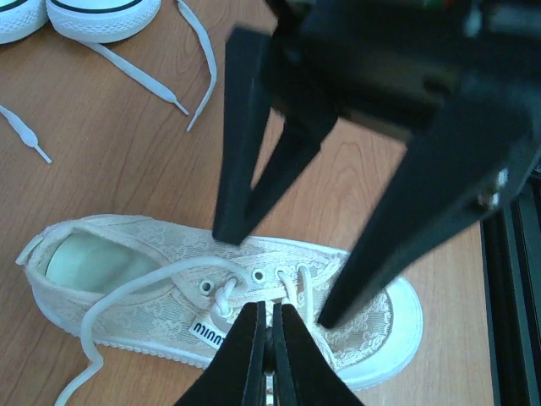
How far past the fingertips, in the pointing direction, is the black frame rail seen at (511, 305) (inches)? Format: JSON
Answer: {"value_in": 6.0}
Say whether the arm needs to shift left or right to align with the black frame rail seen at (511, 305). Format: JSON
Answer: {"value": "right"}
